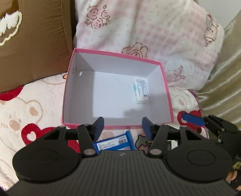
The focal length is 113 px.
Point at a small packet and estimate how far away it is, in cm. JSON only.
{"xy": [140, 90], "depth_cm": 43.0}
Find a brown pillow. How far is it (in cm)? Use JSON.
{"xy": [37, 45], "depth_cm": 23.4}
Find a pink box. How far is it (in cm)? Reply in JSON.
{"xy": [166, 96], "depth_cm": 33.8}
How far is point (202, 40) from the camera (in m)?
0.333
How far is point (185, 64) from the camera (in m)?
0.407
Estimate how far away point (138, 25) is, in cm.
28.5
